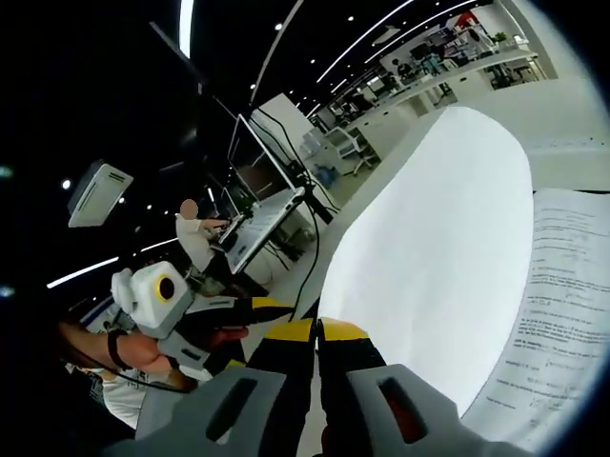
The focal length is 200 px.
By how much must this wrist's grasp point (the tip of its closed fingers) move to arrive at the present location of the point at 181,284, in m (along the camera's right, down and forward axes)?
(-0.154, -0.003, 0.064)

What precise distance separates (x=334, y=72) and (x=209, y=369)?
589.7 centimetres

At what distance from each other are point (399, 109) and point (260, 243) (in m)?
2.444

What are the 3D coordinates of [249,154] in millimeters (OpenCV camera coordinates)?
(-176, -218, 510)

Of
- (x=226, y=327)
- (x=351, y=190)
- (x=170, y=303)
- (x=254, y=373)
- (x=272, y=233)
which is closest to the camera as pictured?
(x=254, y=373)

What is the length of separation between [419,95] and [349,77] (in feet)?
9.721

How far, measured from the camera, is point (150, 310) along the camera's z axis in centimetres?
13.5

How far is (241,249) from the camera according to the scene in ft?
1.574

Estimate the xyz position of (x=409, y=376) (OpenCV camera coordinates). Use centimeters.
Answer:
(3.3, 4.9, 4.9)

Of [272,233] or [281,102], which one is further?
[281,102]

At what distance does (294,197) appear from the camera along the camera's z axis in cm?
46.1

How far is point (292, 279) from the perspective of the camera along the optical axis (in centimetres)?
46.4

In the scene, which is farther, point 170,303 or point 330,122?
point 330,122

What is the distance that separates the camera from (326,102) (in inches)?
178.38

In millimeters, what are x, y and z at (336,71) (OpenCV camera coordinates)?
(637, -4253, 4028)

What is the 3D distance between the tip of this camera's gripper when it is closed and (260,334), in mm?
310

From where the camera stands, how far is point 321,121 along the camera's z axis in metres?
4.630

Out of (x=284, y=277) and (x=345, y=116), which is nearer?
(x=284, y=277)

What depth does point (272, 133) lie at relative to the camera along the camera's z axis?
13.051 ft

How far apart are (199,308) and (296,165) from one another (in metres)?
4.366

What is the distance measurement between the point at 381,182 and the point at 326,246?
0.797 feet

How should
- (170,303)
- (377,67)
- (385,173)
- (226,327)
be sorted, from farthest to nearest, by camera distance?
(377,67) → (385,173) → (226,327) → (170,303)

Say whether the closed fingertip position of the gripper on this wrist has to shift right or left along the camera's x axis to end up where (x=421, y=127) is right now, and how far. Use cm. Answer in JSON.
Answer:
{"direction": "right", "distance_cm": 44.0}

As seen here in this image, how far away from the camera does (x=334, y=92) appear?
14.345 ft

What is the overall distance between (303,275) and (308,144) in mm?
3791

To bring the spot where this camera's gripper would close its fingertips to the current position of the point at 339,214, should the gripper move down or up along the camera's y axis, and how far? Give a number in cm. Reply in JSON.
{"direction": "up", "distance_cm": 11.3}

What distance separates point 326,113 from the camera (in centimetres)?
453.3
